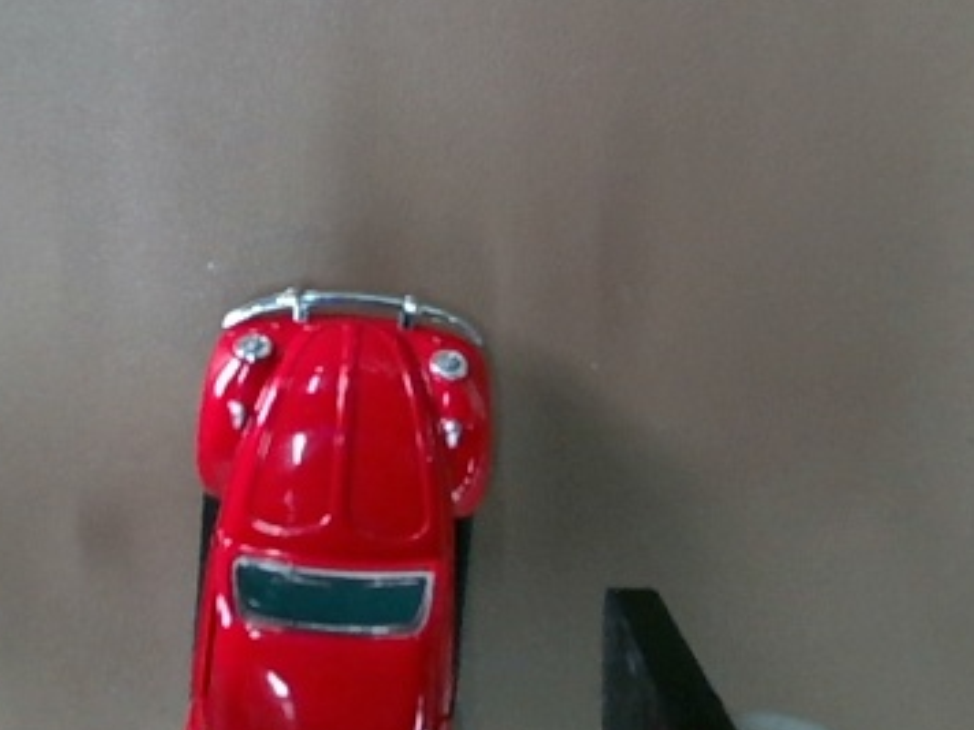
- How far laterally do the gripper fingers have to travel to be aligned with the toy seen at (x=326, y=638), in inches?
- 0.2 inches to the right
